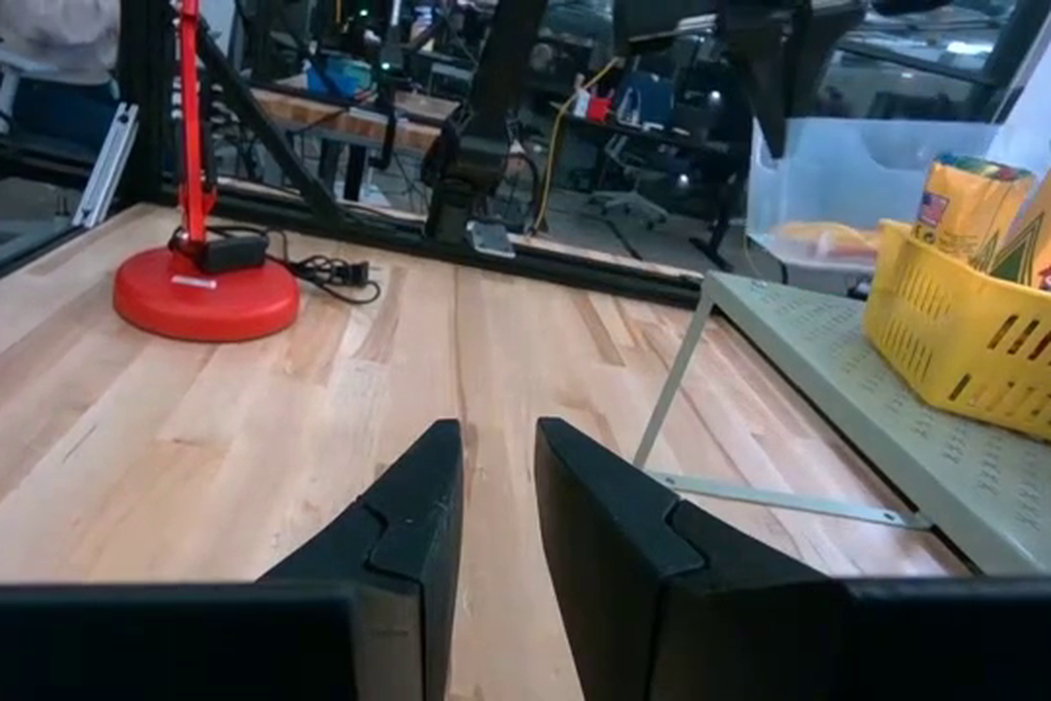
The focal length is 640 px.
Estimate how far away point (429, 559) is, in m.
0.062
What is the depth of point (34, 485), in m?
0.321
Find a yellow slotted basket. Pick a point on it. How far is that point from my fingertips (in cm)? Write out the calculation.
Where the fingertips would meet: at (516, 454), depth ≈ 10.9 cm
Yellow slotted basket: at (972, 333), depth ≈ 24.3 cm
Ahead = object depth − fingertip depth = 24.3 − 10.9 = 13.4 cm
Right of the fingertips ≈ 19.0 cm
Down from the fingertips ≈ -2.3 cm
Total distance = √(ahead² + right² + down²) = √(13.4² + 19.0² + (-2.3)²) = 23.4 cm
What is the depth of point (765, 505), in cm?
44.8
